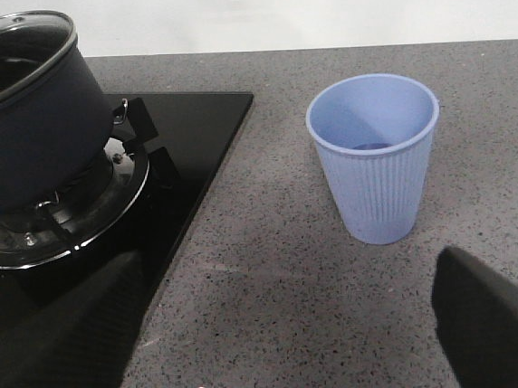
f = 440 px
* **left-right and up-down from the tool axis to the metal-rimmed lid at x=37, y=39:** 20.5 cm to the left; 3.5 cm up
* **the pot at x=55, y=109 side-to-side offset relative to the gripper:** 17.3 cm to the left
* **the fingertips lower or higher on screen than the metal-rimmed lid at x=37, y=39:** lower
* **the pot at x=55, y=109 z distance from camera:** 32.7 cm
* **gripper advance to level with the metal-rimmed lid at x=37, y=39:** 27.2 cm
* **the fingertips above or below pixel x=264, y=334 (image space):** above
